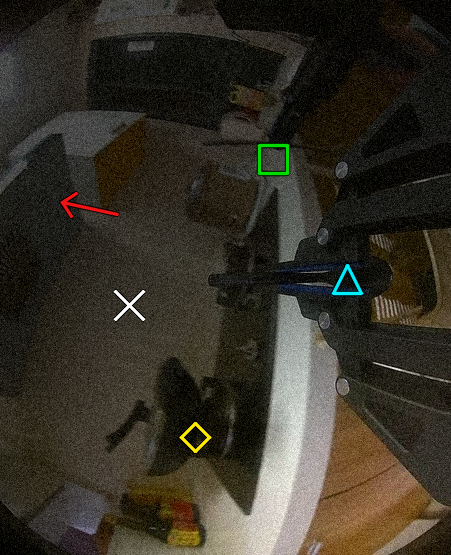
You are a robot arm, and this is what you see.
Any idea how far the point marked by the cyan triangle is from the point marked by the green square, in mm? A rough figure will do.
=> 704
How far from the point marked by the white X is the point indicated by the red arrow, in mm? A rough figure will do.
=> 525
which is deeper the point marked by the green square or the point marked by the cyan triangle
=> point marked by the green square
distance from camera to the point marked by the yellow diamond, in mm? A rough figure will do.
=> 346
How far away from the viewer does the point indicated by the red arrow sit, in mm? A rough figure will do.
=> 630
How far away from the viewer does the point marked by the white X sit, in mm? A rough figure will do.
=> 774
